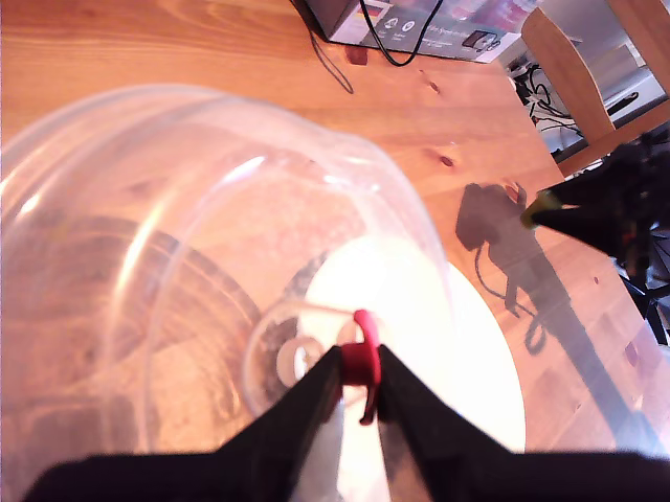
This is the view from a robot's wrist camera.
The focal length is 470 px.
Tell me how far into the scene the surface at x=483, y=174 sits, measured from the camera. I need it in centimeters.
Roughly 51.4 cm.
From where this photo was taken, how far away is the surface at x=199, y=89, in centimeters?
Depth: 31.8 cm.
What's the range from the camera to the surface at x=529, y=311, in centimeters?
That's 46.0 cm.
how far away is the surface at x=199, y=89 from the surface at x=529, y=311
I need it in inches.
approx 13.8 in
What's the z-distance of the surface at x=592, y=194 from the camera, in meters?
Around 0.456 m.
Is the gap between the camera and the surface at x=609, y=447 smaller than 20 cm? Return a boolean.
False
